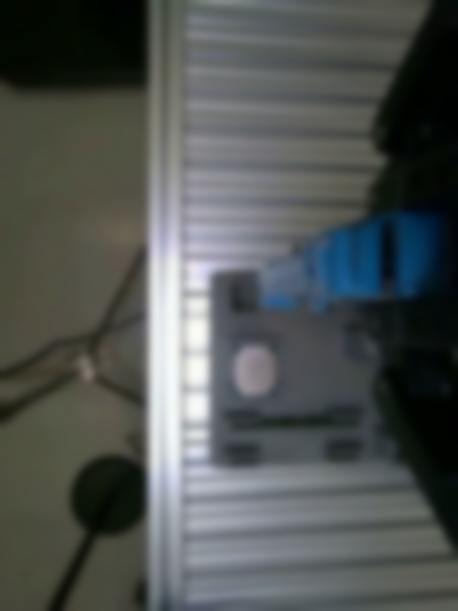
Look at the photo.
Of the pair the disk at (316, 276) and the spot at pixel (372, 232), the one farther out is the disk at (316, 276).
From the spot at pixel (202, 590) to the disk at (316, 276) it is 41.8 centimeters.
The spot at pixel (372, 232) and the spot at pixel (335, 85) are 39.8 centimeters apart.
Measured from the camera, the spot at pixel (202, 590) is 39.7 centimeters away.
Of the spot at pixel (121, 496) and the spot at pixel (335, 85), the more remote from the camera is the spot at pixel (121, 496).
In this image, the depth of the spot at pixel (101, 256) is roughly 121.3 centimeters.
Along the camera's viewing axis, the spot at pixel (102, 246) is 121.4 centimeters out.
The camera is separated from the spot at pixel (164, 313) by 40.0 centimeters.
